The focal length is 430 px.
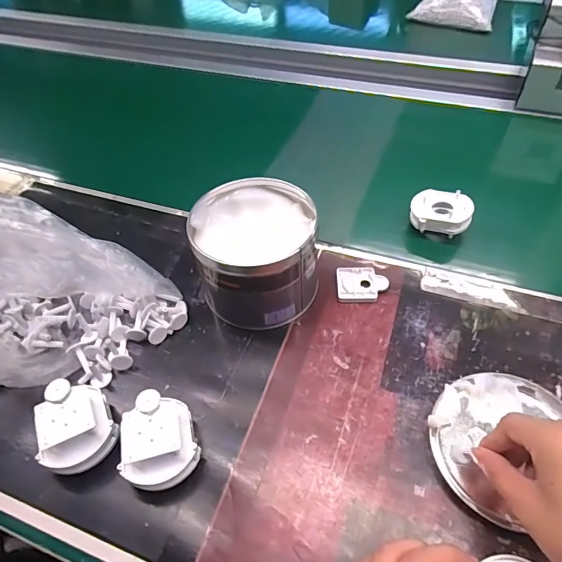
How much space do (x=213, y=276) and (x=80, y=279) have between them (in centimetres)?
12.6

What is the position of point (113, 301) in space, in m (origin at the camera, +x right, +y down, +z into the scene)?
(-0.185, 0.023, 0.478)

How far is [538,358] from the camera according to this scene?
0.421 meters

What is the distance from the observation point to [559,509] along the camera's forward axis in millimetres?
258

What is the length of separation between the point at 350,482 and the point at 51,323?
341 mm

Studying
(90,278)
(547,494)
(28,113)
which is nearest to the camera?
(547,494)

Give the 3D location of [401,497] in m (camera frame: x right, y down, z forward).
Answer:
(0.097, 0.174, 0.349)

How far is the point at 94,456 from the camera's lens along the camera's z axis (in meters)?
0.364

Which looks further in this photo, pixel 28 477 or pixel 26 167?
pixel 26 167

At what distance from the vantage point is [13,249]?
19.41 inches

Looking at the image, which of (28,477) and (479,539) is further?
(28,477)

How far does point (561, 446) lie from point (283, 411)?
21.8 centimetres

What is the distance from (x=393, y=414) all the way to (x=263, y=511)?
0.140 metres

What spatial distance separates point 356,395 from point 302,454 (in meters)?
0.074

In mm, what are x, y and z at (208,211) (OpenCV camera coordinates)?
(-77, -75, 462)

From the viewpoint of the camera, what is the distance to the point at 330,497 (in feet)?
1.152

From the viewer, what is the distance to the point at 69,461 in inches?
14.04

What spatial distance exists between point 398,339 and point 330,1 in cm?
136.0

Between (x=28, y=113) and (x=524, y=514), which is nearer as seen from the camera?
(x=524, y=514)

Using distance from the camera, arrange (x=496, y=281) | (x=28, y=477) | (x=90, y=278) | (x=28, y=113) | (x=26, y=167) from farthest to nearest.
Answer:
1. (x=28, y=113)
2. (x=26, y=167)
3. (x=496, y=281)
4. (x=90, y=278)
5. (x=28, y=477)

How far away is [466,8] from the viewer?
0.954 m

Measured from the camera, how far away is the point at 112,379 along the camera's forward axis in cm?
43.6

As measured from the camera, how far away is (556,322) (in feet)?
1.469
